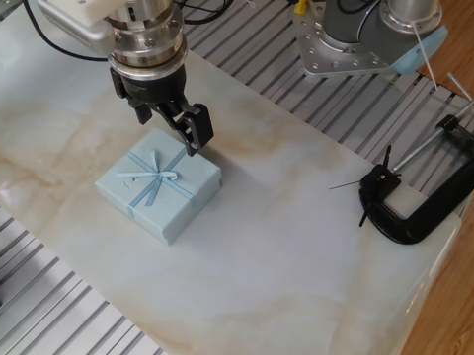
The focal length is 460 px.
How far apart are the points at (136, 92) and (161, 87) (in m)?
0.031
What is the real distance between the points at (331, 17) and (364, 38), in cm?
9.4
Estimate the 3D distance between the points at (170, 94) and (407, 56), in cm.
52.7
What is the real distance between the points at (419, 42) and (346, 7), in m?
0.168
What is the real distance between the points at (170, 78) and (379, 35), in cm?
52.7
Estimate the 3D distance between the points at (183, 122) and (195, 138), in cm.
2.8
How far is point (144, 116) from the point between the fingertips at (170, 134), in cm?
4.5
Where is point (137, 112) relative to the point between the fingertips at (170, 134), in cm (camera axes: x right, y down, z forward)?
-4.3, -2.9, -1.4
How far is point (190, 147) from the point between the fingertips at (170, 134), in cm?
5.5
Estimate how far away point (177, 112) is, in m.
0.558
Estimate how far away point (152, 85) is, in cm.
50.7
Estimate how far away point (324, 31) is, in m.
1.013
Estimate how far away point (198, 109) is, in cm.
54.2
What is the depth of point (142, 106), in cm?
63.3
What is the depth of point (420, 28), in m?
0.823
